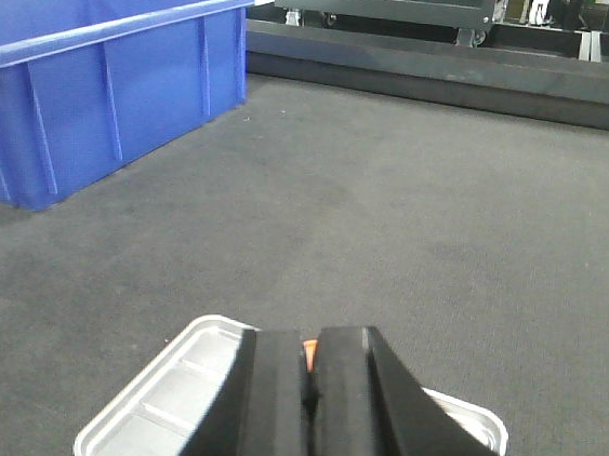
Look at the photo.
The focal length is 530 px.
The surface at (295, 12) appears at a camera distance of 1.787 metres.
The distance of the surface at (134, 372) from the surface at (266, 213) is about 0.247 metres.
Between the surface at (295, 12) and the surface at (90, 70), the distance is 1.344 metres.
The surface at (134, 372) and the surface at (569, 142) differ in depth, and the closer of them is the surface at (134, 372).
The vector from the surface at (569, 142) to the surface at (460, 333) has a length of 0.485 metres.
Looking through the camera, the surface at (384, 239) is about 0.550 metres away.
